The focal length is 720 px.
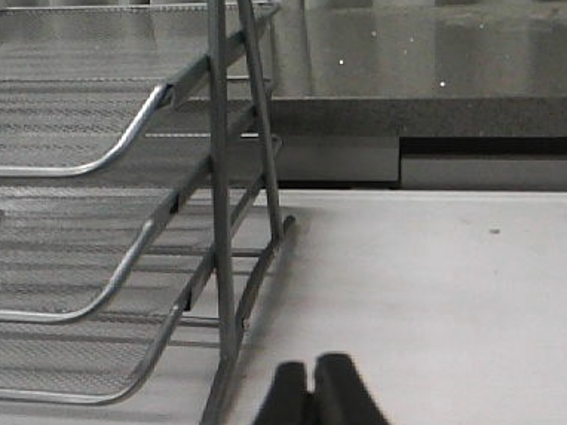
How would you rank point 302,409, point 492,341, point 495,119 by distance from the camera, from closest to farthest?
point 302,409 < point 492,341 < point 495,119

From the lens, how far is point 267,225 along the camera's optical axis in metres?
0.60

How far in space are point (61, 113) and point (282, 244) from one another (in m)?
0.23

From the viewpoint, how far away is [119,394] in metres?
0.36

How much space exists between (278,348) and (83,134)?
0.18 m

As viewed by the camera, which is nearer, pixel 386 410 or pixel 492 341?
pixel 386 410

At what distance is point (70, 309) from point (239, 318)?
0.14m

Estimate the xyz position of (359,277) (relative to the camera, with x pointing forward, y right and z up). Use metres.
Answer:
(0.542, 0.057, -0.049)

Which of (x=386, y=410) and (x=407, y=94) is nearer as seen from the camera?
(x=386, y=410)

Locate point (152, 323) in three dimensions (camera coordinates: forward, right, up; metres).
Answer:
(0.476, -0.085, -0.072)

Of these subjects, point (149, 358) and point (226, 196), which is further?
point (226, 196)

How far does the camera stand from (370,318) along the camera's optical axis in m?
0.49

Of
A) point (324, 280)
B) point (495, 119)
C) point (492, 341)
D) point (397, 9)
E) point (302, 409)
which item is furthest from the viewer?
point (397, 9)

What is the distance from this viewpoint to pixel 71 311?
0.32m

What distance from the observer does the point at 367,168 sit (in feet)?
2.21

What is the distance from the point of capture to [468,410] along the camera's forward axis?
39.6 cm

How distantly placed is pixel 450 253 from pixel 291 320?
0.15 meters

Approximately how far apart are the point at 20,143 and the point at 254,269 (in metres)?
0.20

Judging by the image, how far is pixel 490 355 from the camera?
0.44m

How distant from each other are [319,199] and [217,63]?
29.6cm

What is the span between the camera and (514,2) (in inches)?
46.79

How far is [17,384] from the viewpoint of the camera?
420mm

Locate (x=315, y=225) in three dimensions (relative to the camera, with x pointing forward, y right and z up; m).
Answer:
(0.629, 0.028, -0.011)
